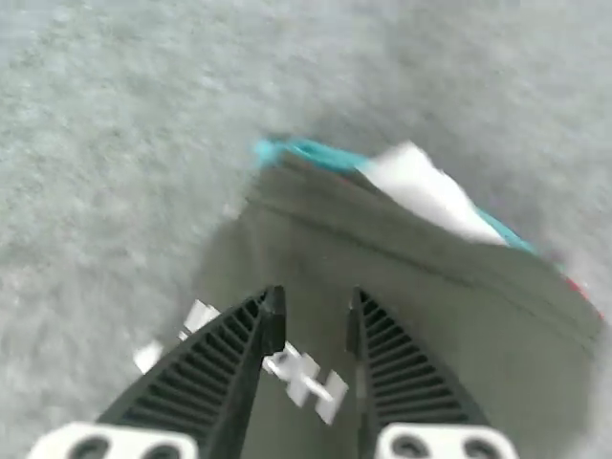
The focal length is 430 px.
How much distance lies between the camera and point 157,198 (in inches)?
8.56

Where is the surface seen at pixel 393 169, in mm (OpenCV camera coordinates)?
(33, -26, 183)

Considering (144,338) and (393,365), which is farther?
(144,338)

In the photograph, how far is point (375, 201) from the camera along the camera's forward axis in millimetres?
177

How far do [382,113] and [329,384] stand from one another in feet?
0.477

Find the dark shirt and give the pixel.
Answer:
[430,287]

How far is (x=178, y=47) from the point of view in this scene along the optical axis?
0.218m

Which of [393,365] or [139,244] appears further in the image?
[139,244]

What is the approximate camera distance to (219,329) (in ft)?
0.361

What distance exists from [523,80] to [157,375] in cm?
24.9

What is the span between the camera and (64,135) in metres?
0.210

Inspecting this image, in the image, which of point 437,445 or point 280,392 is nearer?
point 437,445

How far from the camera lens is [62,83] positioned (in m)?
0.210

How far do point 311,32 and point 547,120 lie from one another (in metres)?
0.145

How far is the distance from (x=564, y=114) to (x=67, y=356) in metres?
0.300

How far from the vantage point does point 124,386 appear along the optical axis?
0.217 metres

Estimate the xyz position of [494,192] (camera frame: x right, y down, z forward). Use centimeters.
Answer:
(10.2, -2.1, 24.7)

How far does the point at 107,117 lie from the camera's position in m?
0.213
